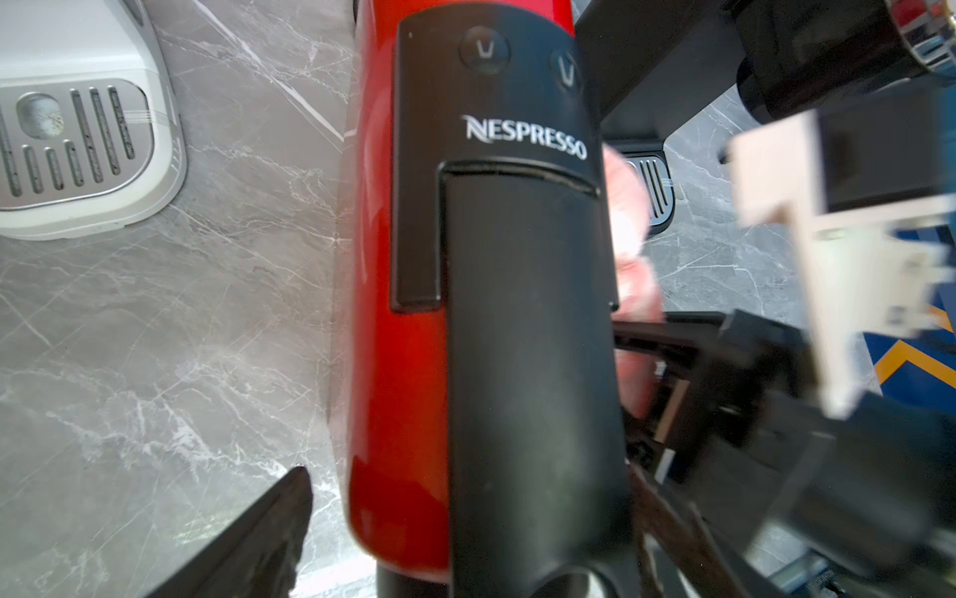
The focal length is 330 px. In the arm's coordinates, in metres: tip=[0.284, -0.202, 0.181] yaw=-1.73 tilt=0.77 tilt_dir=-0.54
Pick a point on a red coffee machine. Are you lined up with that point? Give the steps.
Red coffee machine: at (489, 503)
Where the gripper would land, going straight down: (467, 483)
Gap right in the image: about -0.006 m, ignoring height (the point only appears right of the landing spot because of the viewpoint)
Gap up in the image: about 0.004 m
Image right, in the arm's axes = (cos(yaw), sin(yaw)) = (cos(-1.73), sin(-1.73)) = (-0.159, -0.987)
Image up, in the arm's axes = (-sin(yaw), cos(yaw)) = (0.987, -0.159)
Move = gap right * image right + gap up * image up = -0.006 * (-0.159, -0.987) + 0.004 * (0.987, -0.159) = (0.005, 0.005) m
Goal = tip + move = (0.284, -0.202) + (0.005, 0.005) = (0.289, -0.197) m
Distance to move = sqrt(0.005^2 + 0.005^2) = 0.007 m
Lined up (within 0.02 m)? 0.007 < 0.02, so yes
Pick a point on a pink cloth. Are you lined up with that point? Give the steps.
Pink cloth: at (629, 200)
Where the gripper would land, going straight down: (467, 483)
Gap right in the image: about 0.085 m
Gap up in the image: about 0.103 m
Image right, in the arm's axes = (cos(yaw), sin(yaw)) = (cos(-1.73), sin(-1.73)) = (-0.159, -0.987)
Image up, in the arm's axes = (-sin(yaw), cos(yaw)) = (0.987, -0.159)
Move = gap right * image right + gap up * image up = 0.085 * (-0.159, -0.987) + 0.103 * (0.987, -0.159) = (0.088, -0.100) m
Goal = tip + move = (0.284, -0.202) + (0.088, -0.100) = (0.372, -0.302) m
Distance to move = sqrt(0.088^2 + (-0.100)^2) = 0.133 m
Lined up (within 0.02 m)? 0.133 >= 0.02, so no
